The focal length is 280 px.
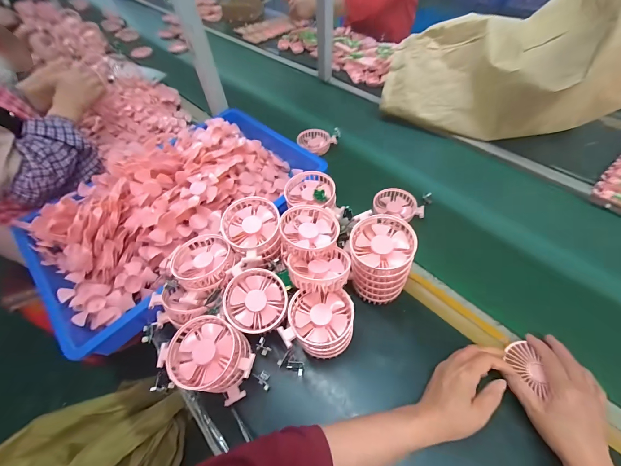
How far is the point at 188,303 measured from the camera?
40.6 centimetres

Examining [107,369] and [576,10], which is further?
[107,369]

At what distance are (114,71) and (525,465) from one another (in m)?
1.437

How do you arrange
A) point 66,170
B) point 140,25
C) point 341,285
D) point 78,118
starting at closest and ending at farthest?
point 341,285
point 66,170
point 78,118
point 140,25

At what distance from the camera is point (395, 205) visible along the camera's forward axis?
610 mm

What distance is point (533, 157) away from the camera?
2.281 ft

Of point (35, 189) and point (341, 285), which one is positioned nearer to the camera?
point (341, 285)

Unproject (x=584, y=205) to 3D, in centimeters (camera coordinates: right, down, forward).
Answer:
(58.0, -5.7, 58.2)

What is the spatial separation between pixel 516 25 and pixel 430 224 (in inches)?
24.13

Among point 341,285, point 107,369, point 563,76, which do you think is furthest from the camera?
point 107,369

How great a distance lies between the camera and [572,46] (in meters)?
0.578

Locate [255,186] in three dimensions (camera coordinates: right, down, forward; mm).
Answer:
(-118, -99, 586)

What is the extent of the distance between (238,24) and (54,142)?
111.4 centimetres

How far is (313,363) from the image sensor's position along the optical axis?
1.455ft

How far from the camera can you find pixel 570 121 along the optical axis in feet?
2.315

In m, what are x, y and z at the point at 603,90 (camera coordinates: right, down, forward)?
(0.677, -0.328, 0.636)

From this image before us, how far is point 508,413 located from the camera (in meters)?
0.382

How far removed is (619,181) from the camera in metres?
0.615

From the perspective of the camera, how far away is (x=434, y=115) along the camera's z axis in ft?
2.515

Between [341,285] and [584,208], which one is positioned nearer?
[341,285]

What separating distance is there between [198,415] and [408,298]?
385 mm

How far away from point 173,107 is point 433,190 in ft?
2.799

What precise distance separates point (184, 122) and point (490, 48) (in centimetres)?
87.0
